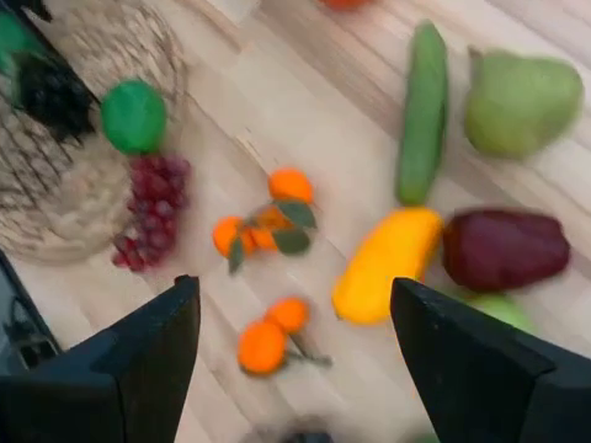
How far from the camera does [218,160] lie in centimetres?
43.8

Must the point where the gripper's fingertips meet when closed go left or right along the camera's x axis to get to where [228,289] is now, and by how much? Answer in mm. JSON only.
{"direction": "left", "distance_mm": 73}

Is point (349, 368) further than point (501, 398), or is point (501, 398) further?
point (349, 368)

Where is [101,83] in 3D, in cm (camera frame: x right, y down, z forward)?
(-24.5, -17.5, 48.4)

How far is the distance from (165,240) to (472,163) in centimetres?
30.6

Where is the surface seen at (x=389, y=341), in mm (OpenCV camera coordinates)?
(84, 108, 366)

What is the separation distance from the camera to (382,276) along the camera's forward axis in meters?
0.328

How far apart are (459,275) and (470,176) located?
0.324ft

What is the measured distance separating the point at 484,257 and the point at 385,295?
0.255ft

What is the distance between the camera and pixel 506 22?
0.373 meters

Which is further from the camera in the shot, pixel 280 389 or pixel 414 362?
pixel 280 389

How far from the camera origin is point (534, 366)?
2.50 inches

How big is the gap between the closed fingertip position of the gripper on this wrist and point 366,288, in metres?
0.229

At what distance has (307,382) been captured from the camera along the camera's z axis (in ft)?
1.252

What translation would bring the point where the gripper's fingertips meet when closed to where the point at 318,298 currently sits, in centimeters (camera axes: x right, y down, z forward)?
(2.0, 5.5, 27.9)

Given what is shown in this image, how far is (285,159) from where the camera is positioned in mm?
416

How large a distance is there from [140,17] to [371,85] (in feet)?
0.983

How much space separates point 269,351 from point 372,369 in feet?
0.342

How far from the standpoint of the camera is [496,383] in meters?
0.069

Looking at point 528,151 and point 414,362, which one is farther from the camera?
point 528,151

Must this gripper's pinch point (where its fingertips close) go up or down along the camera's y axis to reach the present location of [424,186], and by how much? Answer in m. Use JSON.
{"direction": "up", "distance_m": 0.049}

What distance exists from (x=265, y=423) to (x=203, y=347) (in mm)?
98

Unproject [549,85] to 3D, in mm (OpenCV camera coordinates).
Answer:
(178, -96, 295)

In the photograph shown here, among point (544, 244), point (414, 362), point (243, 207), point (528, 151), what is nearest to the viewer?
point (414, 362)

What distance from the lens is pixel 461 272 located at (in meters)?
0.313

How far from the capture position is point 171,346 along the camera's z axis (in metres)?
0.078

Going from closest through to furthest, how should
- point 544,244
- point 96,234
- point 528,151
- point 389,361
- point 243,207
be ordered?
point 544,244 < point 528,151 < point 389,361 < point 243,207 < point 96,234
